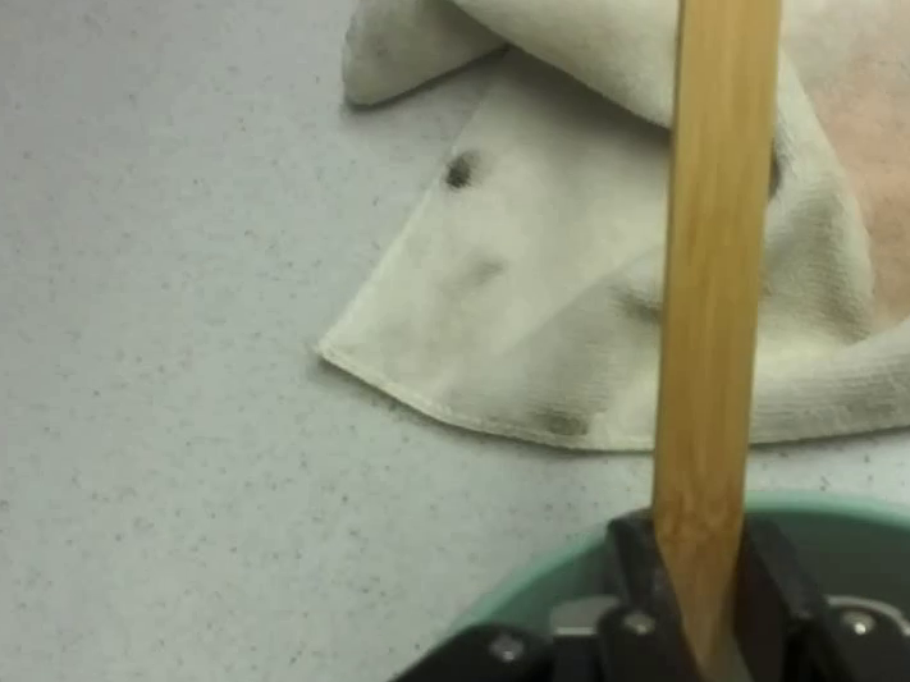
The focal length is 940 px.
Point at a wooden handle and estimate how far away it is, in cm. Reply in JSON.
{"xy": [708, 445], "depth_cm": 16.3}
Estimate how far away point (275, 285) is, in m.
0.336
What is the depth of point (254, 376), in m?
0.328
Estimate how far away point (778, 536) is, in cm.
15.9
